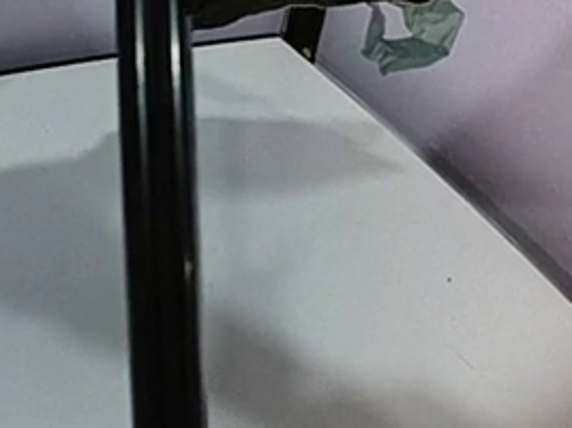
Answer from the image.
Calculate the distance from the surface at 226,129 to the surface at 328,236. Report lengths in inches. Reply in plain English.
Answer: In the real scene, the surface at 226,129 and the surface at 328,236 are separated by 5.6 inches, point to point.
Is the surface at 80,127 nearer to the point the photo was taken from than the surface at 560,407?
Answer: no
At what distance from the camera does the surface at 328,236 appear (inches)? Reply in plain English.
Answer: In this image, the depth of the surface at 328,236 is roughly 20.8 inches.
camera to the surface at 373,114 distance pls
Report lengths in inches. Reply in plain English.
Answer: The distance from the camera to the surface at 373,114 is 28.6 inches.
